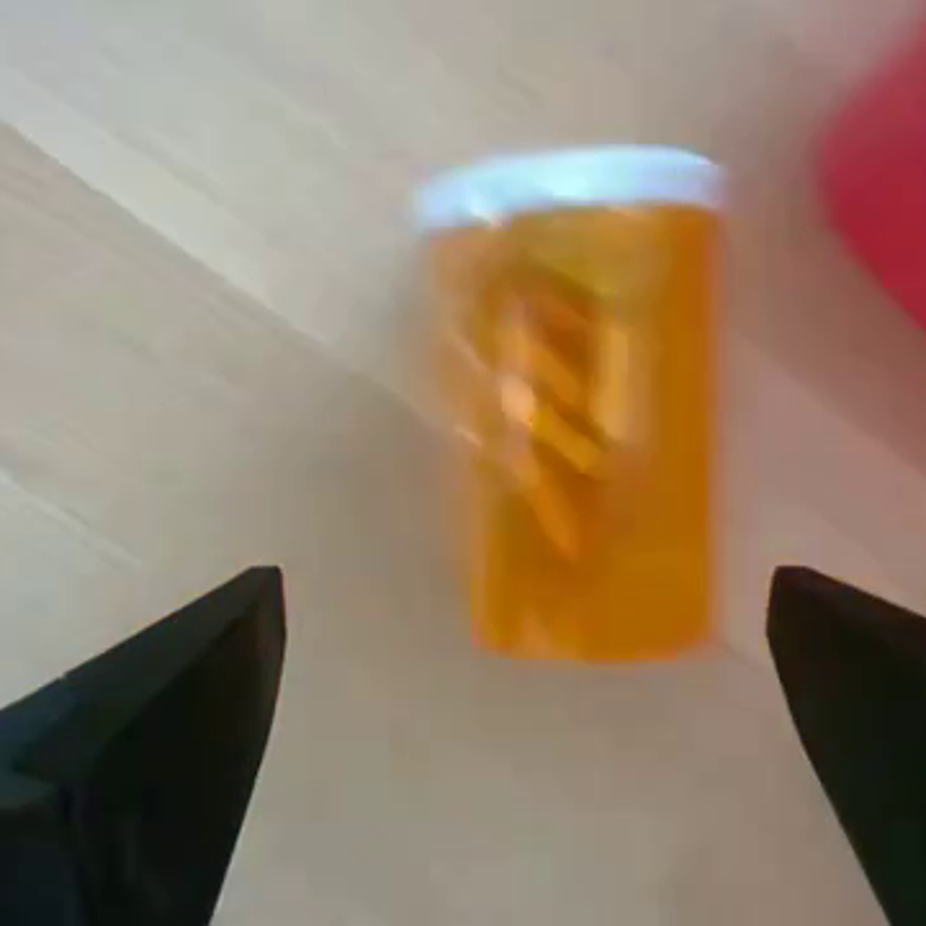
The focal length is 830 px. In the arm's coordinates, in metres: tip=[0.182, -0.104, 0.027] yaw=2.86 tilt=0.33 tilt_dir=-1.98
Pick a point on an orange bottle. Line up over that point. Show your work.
Orange bottle: at (577, 232)
Where the gripper would land: (543, 595)
Error right in the image: about 0.003 m
Error up in the image: about 0.048 m
Image right, in the arm's axes = (cos(yaw), sin(yaw)) = (cos(2.86), sin(2.86)) = (-0.961, 0.278)
Image up, in the arm's axes = (-sin(yaw), cos(yaw)) = (-0.278, -0.961)
Move = error right * image right + error up * image up = 0.003 * (-0.961, 0.278) + 0.048 * (-0.278, -0.961) = (-0.016, -0.045) m
Goal = tip + move = (0.182, -0.104) + (-0.016, -0.045) = (0.166, -0.149) m
Length of the move = sqrt((-0.016)^2 + (-0.045)^2) = 0.048 m
Lined up before moving (within 0.02 m)? 0.048 >= 0.02, so no
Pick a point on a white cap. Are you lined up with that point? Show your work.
White cap: at (610, 176)
Where the gripper would land: (543, 595)
Error right in the image: about 0.006 m
Error up in the image: about 0.054 m
Image right, in the arm's axes = (cos(yaw), sin(yaw)) = (cos(2.86), sin(2.86)) = (-0.961, 0.278)
Image up, in the arm's axes = (-sin(yaw), cos(yaw)) = (-0.278, -0.961)
Move = error right * image right + error up * image up = 0.006 * (-0.961, 0.278) + 0.054 * (-0.278, -0.961) = (-0.021, -0.050) m
Goal = tip + move = (0.182, -0.104) + (-0.021, -0.050) = (0.161, -0.154) m
Length of the move = sqrt((-0.021)^2 + (-0.050)^2) = 0.054 m
Lined up (within 0.02 m)? 0.054 >= 0.02, so no
